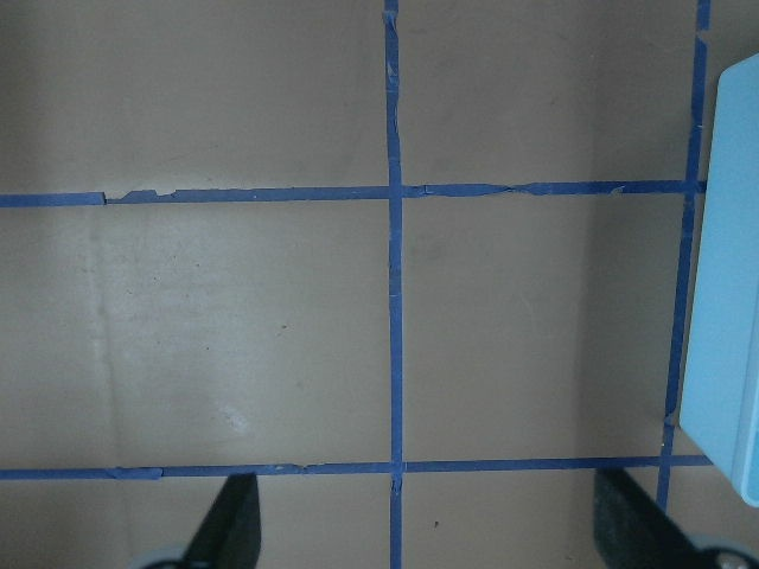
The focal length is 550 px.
1. How much farther forward along the gripper's pointing direction is the pale blue bin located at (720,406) than the fingertips, in cm? Number only.
25.2
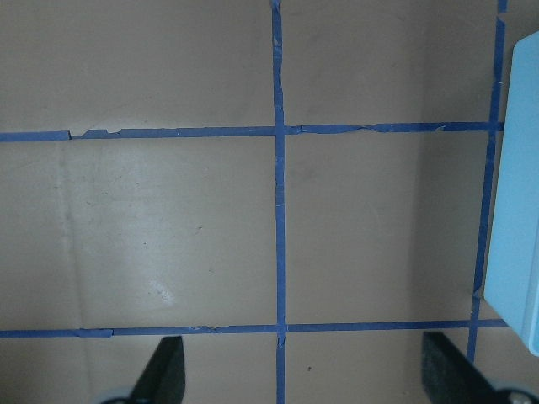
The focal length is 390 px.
2. How much farther forward along the gripper's pointing direction is the pale blue bin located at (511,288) than the fingertips, in cm? Number only.
25.0
